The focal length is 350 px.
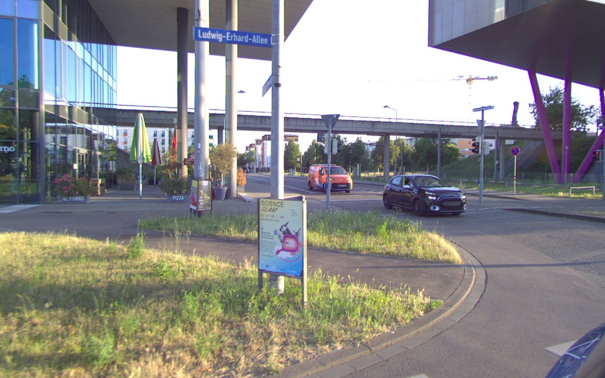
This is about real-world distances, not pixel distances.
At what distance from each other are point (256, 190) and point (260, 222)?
18.5 metres

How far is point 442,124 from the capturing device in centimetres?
4469

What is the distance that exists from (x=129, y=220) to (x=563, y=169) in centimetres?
5301

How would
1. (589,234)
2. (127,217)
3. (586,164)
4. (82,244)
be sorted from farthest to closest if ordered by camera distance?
1. (586,164)
2. (127,217)
3. (589,234)
4. (82,244)

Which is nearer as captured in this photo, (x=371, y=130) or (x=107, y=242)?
(x=107, y=242)

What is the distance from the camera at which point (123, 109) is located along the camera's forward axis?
33.9 metres

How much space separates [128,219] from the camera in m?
10.5

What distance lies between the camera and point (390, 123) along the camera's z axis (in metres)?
42.5

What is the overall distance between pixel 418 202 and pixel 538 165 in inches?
1875

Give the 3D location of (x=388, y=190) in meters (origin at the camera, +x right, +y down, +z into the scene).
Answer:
(3.68, 0.06, 15.14)

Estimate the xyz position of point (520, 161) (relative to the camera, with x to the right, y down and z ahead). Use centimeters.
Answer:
(3483, -428, 5707)

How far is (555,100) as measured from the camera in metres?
59.1

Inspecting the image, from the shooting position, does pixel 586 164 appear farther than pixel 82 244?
Yes

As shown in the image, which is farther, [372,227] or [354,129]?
[354,129]

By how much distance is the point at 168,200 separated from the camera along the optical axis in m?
15.6

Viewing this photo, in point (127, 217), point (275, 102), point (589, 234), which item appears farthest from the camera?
point (127, 217)

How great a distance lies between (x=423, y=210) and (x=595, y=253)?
19.3 feet

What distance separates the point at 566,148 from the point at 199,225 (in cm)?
4664

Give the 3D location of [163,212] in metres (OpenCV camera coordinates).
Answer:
(-4.79, 0.79, 12.01)

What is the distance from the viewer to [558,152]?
49.1m

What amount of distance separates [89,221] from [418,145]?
56.5 m

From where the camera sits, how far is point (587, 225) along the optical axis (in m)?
10.2

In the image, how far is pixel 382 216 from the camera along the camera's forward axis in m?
11.7
